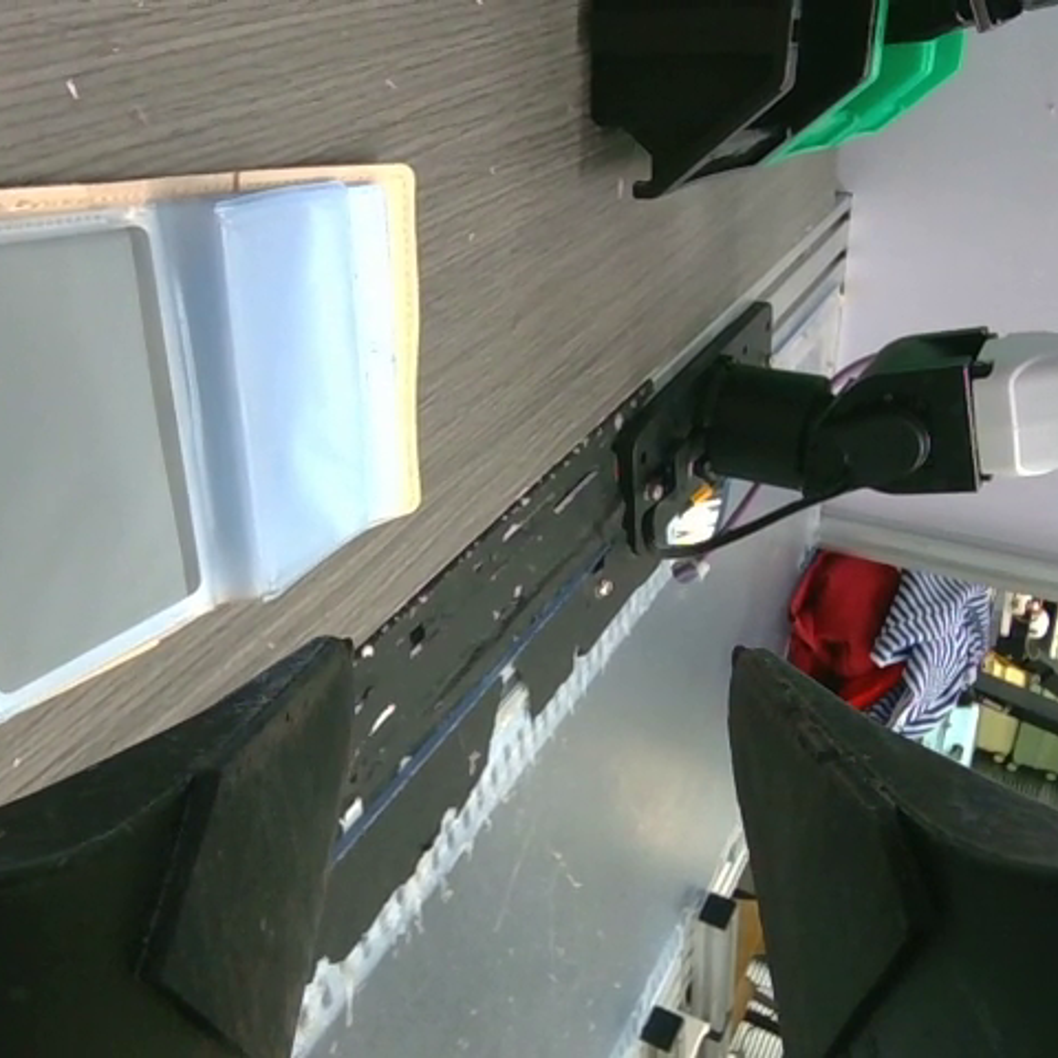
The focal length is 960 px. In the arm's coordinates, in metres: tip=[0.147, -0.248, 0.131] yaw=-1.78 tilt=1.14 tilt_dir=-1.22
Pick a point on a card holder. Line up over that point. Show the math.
Card holder: at (36, 501)
Going straight down, the gripper lands at: (74, 527)
Offset right in the picture ≈ -0.007 m
Offset up in the picture ≈ 0.008 m
Picture right, in the arm's axes = (cos(yaw), sin(yaw)) = (cos(-1.78), sin(-1.78)) = (-0.208, -0.978)
Picture up, in the arm's axes = (-sin(yaw), cos(yaw)) = (0.978, -0.208)
Move = offset right × picture right + offset up × picture up = -0.007 × (-0.208, -0.978) + 0.008 × (0.978, -0.208) = (0.009, 0.005) m
Goal = tip + move = (0.147, -0.248) + (0.009, 0.005) = (0.156, -0.243) m
Length of the move = √(0.009² + 0.005²) = 0.010 m
Already lined up (within 0.02 m)? 0.010 < 0.02, so yes
